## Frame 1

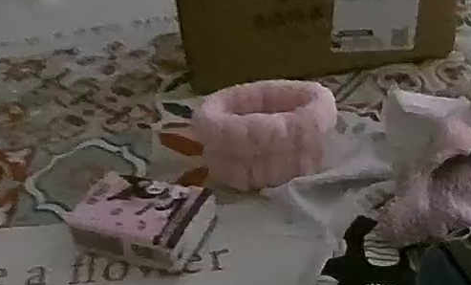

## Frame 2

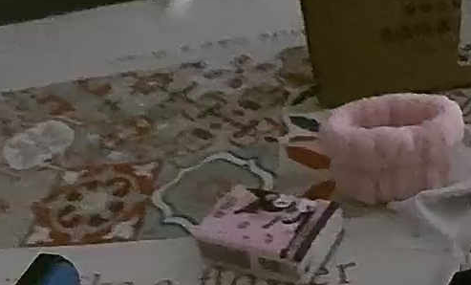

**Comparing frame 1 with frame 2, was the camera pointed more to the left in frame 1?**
no

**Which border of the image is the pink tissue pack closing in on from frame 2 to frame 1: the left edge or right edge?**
left edge

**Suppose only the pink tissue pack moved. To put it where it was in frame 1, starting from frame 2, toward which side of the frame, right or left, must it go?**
left

